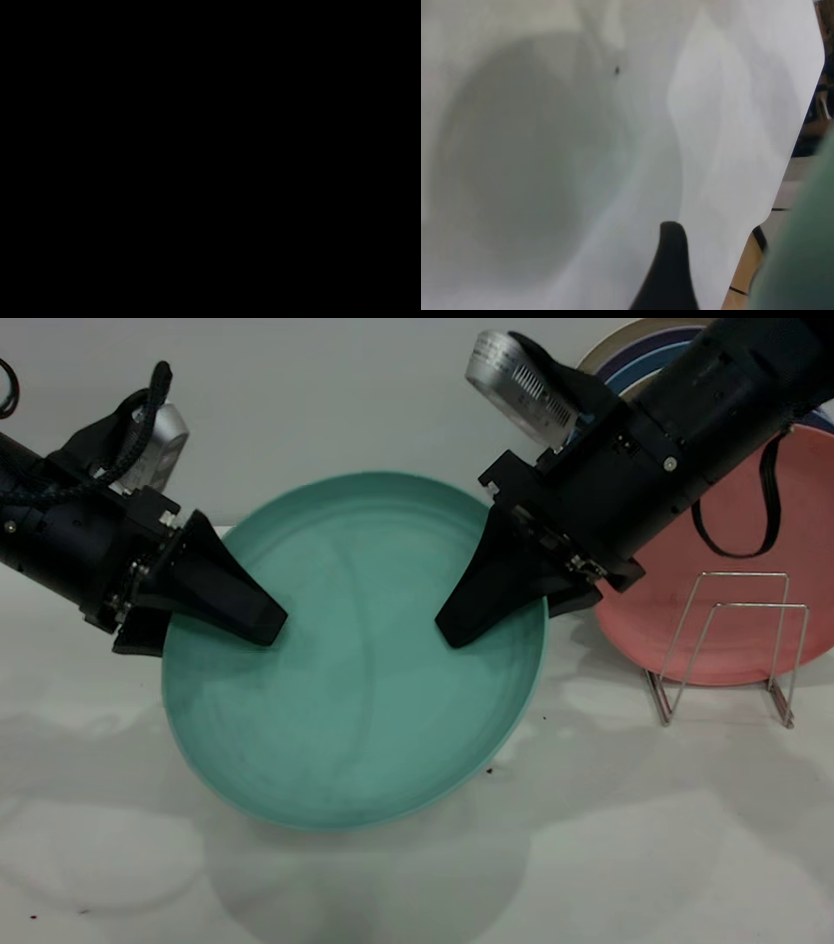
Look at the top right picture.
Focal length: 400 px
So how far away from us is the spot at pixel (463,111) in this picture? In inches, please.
about 7.6 inches
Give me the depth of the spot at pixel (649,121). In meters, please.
about 0.303 meters
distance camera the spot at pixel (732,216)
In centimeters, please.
about 40.1 centimeters
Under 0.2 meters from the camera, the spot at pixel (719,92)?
no
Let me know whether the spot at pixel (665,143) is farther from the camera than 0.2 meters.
yes
